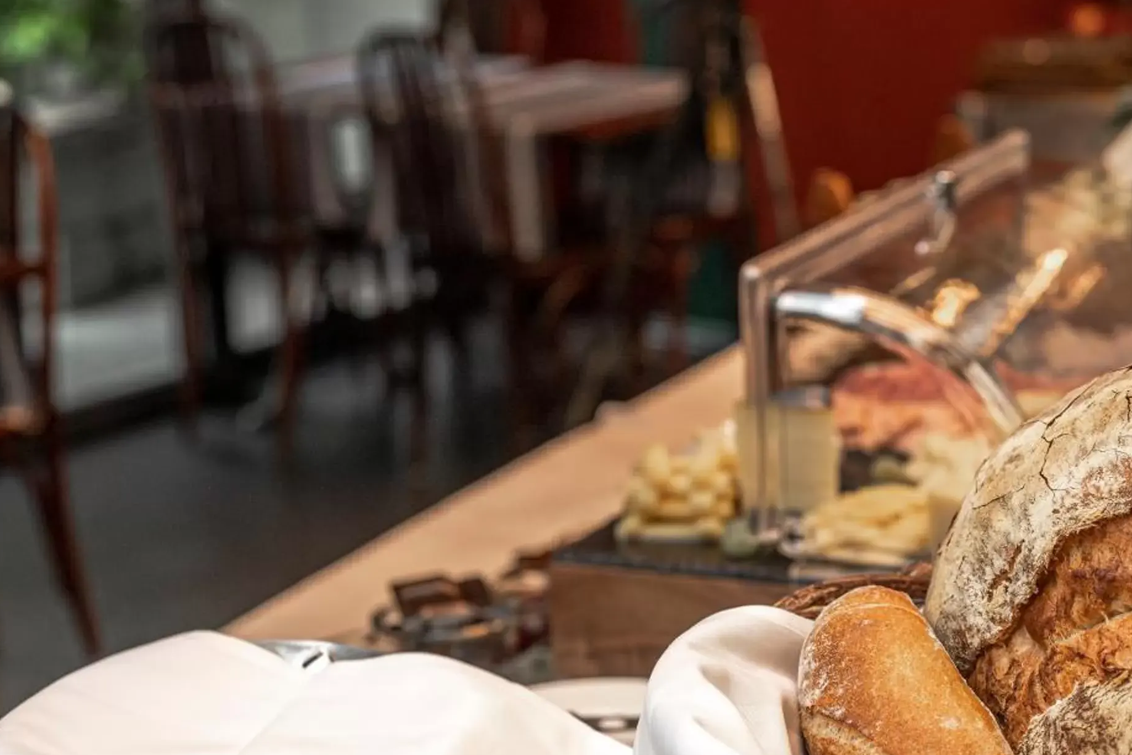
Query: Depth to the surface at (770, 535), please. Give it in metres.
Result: Its depth is about 2.180 metres.
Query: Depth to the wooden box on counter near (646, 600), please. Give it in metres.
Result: Its depth is about 2.143 metres.
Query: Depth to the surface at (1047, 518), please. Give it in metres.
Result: Its depth is about 1.407 metres.
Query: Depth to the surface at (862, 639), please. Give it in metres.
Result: Its depth is about 1.330 metres.
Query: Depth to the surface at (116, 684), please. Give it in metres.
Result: Its depth is about 1.408 metres.
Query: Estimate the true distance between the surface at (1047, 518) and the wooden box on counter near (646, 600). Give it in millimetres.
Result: I get 772 millimetres.
